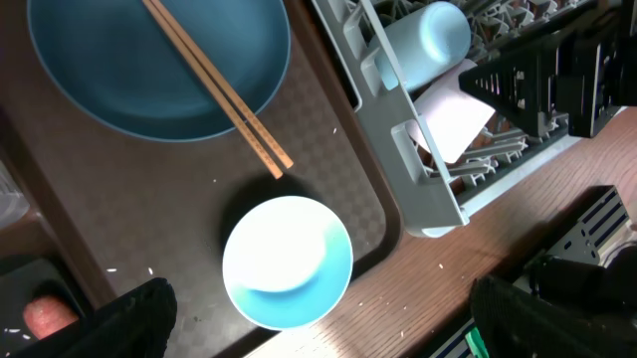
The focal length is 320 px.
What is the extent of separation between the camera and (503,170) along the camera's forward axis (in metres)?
0.422

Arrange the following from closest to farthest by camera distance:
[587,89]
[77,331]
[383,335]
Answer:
[77,331]
[587,89]
[383,335]

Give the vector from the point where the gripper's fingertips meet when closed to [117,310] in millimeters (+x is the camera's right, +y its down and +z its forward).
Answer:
(-45, -4, -23)

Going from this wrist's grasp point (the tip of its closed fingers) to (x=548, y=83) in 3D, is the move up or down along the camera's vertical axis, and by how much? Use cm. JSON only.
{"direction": "up", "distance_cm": 9.6}

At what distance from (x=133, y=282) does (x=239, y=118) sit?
0.179 metres

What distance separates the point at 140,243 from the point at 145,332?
248 mm

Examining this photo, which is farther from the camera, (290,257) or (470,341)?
(470,341)

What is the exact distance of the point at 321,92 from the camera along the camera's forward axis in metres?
0.362

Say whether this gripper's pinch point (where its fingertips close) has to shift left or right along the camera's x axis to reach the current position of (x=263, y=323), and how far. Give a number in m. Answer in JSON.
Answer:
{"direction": "left", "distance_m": 0.049}

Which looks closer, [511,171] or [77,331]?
[77,331]

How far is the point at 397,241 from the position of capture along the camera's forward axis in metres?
0.374

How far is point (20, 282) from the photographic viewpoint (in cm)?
26.6

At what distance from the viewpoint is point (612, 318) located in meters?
0.316

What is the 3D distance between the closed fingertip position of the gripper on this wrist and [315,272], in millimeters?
256

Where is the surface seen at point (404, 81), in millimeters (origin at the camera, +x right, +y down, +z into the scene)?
(74, -88, 286)

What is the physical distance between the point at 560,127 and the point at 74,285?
0.608 metres

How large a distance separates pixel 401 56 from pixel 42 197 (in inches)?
13.47

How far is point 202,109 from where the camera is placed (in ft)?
1.048

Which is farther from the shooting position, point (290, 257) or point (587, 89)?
point (290, 257)

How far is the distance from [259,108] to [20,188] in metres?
0.206

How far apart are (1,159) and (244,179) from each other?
195mm

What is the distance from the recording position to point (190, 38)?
292mm

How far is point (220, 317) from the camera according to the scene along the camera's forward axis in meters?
0.317

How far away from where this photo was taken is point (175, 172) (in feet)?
1.019

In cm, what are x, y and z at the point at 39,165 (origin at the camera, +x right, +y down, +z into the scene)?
(-24.2, -1.2, 27.6)

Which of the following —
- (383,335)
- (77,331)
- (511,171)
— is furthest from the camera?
(511,171)

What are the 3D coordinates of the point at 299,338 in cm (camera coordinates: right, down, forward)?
(-2.3, 16.9, 34.2)
